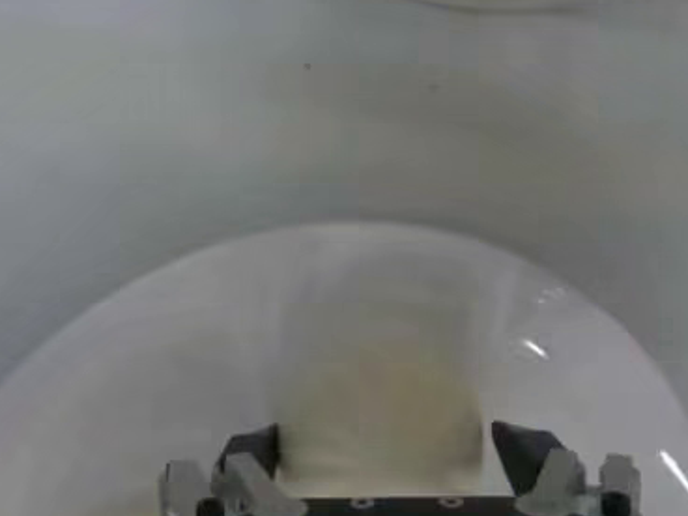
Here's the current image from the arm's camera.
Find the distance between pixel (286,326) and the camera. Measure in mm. It's about 222 millimeters away.
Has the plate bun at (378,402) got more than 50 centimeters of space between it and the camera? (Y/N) N.
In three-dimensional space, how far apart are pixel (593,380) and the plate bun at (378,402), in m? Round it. They're about 0.09 meters apart.
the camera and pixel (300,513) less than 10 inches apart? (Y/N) Y.
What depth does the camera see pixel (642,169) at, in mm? It's 267 millimeters away.
